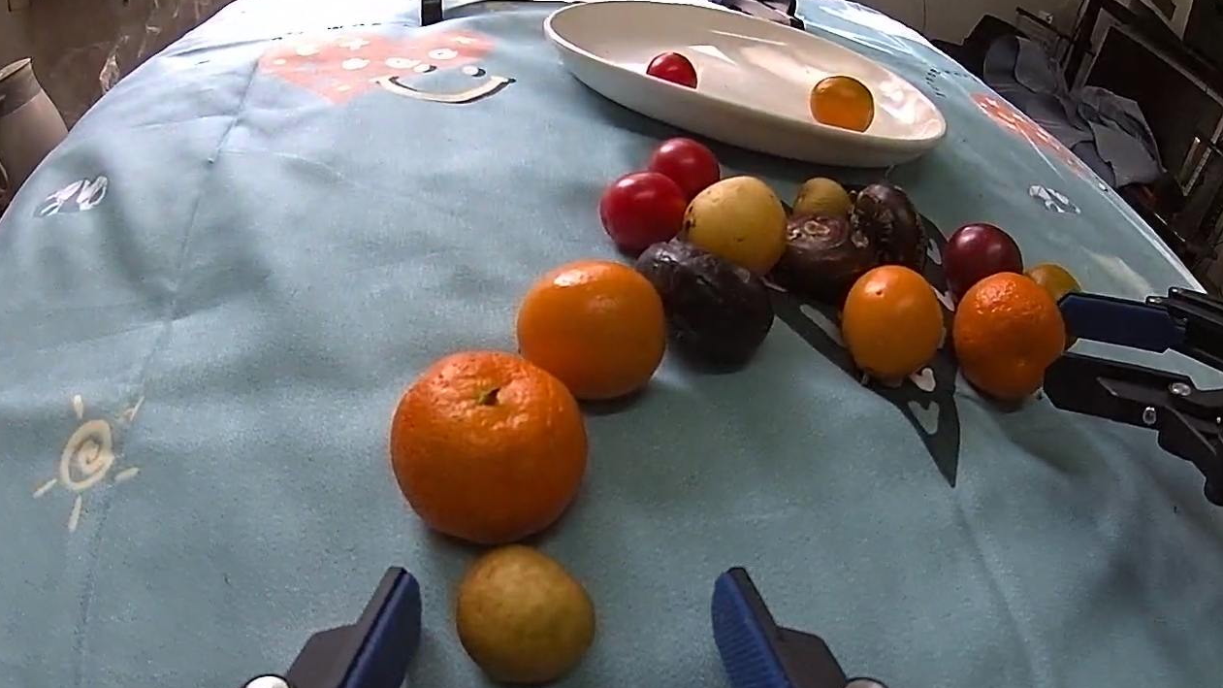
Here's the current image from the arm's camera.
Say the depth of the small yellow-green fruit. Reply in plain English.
Roughly 105 millimetres.
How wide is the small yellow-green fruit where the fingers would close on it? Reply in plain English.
It measures about 29 millimetres.
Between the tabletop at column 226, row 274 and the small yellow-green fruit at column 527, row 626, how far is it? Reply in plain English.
That's roughly 166 millimetres.
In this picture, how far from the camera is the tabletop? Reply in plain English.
Around 185 millimetres.
